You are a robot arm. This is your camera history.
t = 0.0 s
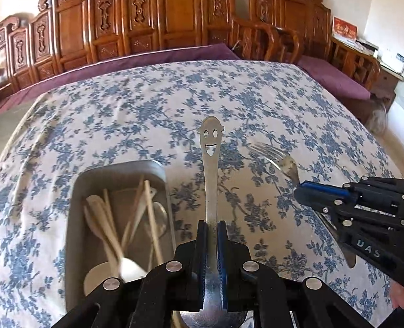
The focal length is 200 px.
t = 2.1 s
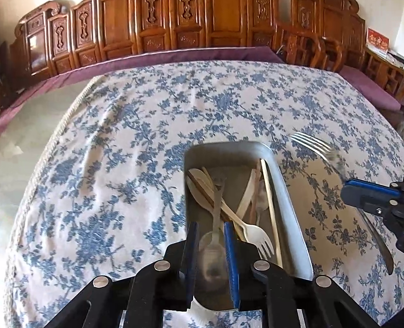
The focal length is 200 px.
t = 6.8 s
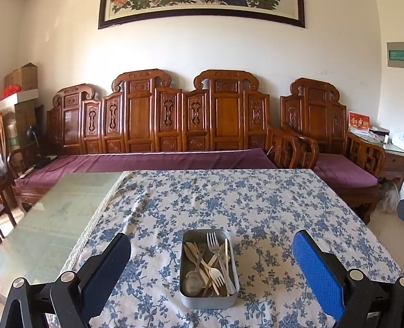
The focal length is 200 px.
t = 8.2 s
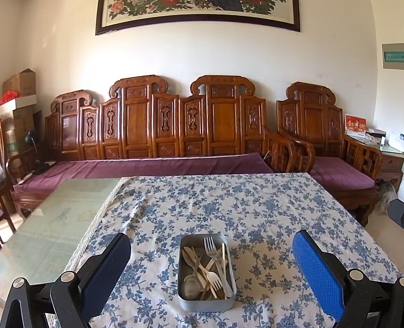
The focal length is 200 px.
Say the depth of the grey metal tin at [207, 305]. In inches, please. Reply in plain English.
That's 13.0 inches.

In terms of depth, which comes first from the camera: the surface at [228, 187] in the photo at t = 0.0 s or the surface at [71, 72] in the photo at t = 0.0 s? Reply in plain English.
The surface at [228, 187] in the photo at t = 0.0 s is closer.

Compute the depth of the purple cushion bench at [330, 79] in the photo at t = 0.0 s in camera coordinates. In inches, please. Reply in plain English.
34.1 inches.

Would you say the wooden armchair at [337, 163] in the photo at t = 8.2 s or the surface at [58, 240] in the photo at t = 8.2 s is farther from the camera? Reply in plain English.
The wooden armchair at [337, 163] in the photo at t = 8.2 s is farther.

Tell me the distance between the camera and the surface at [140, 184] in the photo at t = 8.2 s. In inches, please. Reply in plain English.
About 36.2 inches.

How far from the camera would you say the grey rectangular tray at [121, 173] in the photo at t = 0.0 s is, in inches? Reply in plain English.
Maybe 9.9 inches.

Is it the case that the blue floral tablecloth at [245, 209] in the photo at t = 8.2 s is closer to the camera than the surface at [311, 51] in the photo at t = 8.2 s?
Yes

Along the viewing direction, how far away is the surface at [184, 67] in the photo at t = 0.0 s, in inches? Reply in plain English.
Roughly 23.1 inches.

